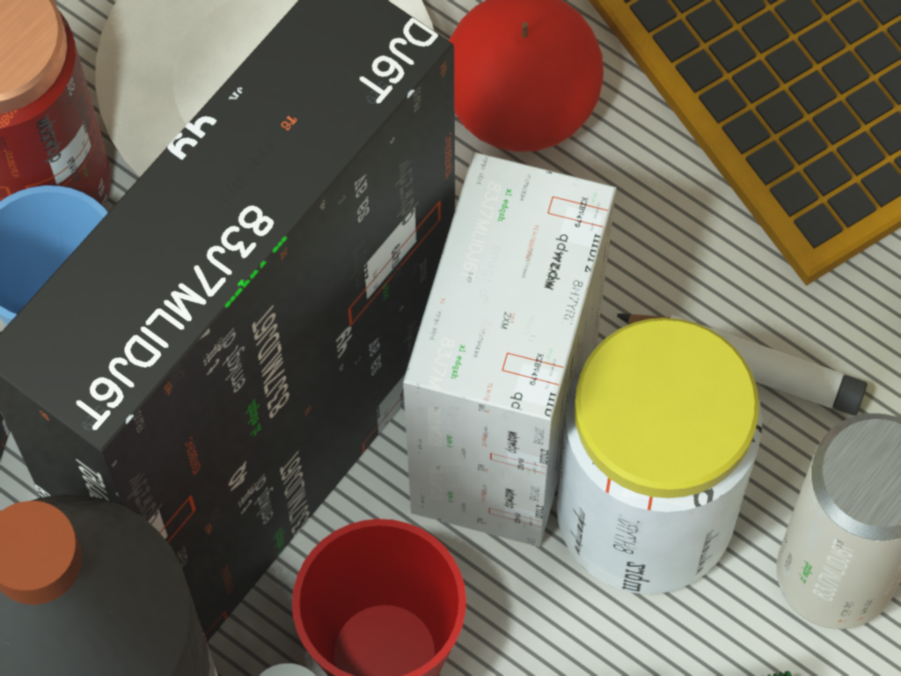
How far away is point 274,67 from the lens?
94.3cm

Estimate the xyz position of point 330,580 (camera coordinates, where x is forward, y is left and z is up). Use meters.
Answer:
(1.110, 0.050, -0.102)

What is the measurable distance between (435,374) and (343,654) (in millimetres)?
177

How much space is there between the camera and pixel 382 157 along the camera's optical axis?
3.130 ft

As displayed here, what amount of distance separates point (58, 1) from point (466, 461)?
0.34 meters

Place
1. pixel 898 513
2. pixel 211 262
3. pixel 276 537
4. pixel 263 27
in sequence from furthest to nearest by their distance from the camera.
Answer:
pixel 263 27, pixel 276 537, pixel 898 513, pixel 211 262

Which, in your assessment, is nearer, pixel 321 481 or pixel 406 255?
pixel 406 255

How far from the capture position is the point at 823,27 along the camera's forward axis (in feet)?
4.10

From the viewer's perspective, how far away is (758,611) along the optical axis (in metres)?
1.16

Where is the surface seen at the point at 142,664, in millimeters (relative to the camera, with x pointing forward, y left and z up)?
(898, 105, -110)

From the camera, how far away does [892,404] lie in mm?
1195

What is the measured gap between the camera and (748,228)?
1228 millimetres

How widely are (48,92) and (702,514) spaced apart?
1.061ft

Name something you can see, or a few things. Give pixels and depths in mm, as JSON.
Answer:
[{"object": "cup", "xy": [379, 601], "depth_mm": 1152}]

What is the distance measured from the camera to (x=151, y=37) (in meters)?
1.26

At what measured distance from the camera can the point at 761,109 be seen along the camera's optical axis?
1.23 meters

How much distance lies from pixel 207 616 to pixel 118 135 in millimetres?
242

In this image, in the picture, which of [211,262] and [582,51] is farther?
[582,51]
